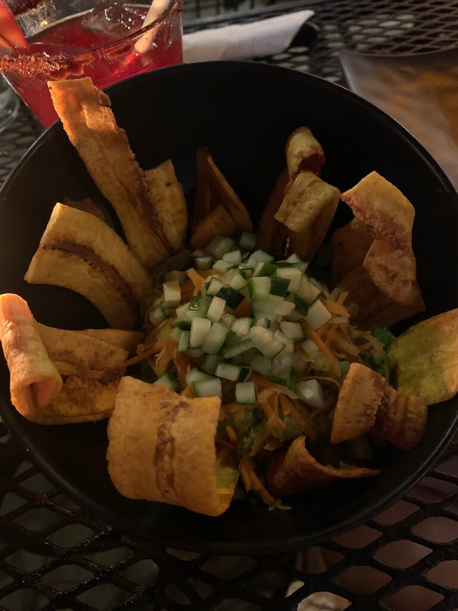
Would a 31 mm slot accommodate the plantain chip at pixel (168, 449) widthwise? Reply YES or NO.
NO
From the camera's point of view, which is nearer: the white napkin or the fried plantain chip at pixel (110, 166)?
The fried plantain chip
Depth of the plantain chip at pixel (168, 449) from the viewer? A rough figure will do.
245 mm
